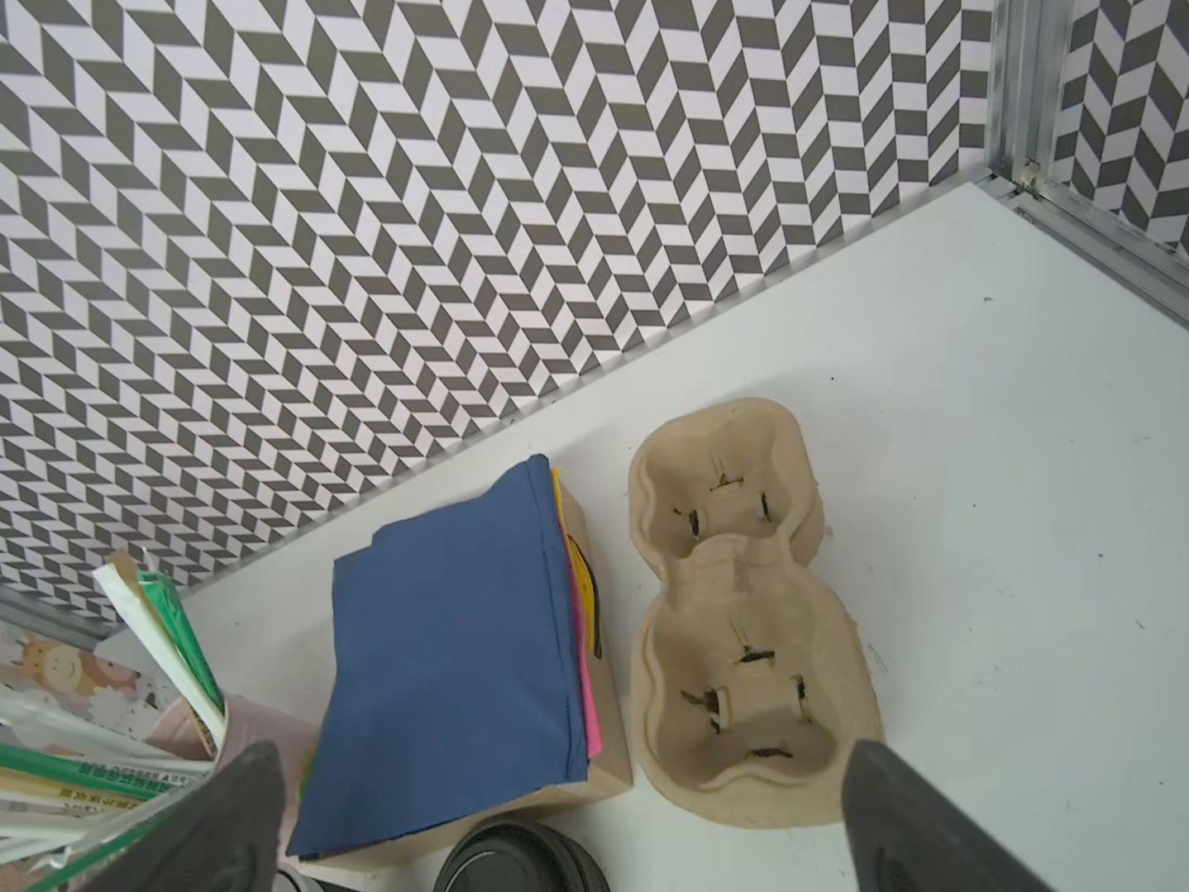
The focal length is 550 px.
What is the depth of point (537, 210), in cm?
46.2
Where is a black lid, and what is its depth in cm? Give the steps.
Position in the image: (521, 881)
Endpoints: (440, 873), (599, 873)
Span in the image = 599 − 440 = 159 px
Physical span ≈ 8.3 cm
Distance = focal length × physical span / span in the image = 550 × 8.3 / 159 = 28.7 cm
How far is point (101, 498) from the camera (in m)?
0.60
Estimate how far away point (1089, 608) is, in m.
0.26
